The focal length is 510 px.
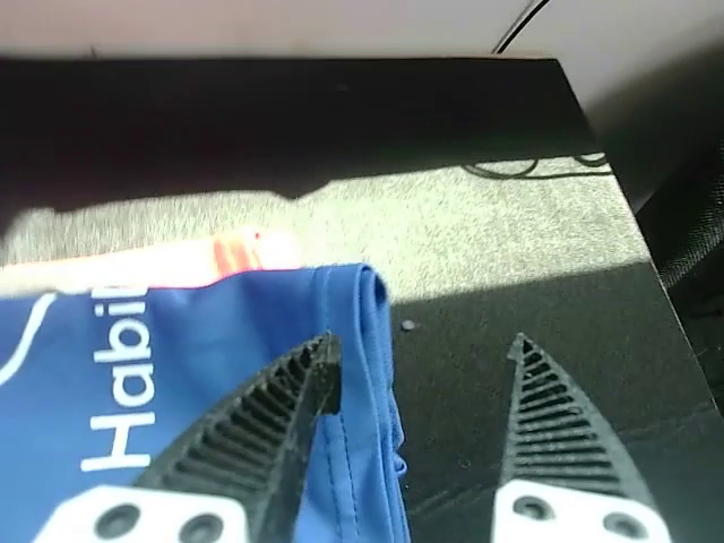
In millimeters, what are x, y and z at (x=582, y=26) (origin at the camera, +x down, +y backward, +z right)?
(-182, -397, 174)

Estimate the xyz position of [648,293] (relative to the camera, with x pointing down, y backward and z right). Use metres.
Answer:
(0.021, -0.356, 0.202)

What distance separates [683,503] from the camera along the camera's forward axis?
306 millimetres

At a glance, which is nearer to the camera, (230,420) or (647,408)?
(230,420)

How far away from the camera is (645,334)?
34.3 centimetres

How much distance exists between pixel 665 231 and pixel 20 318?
1.617 ft

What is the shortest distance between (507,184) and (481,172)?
0.02 meters

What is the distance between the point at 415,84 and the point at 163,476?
335 mm

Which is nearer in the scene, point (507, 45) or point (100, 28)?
point (100, 28)

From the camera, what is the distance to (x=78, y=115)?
0.29 metres

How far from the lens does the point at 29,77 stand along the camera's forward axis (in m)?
0.29

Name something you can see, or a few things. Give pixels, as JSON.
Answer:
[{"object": "cable", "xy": [532, 169]}]

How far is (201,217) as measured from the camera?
29.0 cm

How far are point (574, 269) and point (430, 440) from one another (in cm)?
15.5

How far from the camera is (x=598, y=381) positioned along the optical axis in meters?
0.32

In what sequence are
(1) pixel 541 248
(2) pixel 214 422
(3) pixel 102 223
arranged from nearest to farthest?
1. (2) pixel 214 422
2. (3) pixel 102 223
3. (1) pixel 541 248

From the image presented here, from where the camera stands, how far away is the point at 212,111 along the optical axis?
315mm

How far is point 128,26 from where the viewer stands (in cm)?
30.8
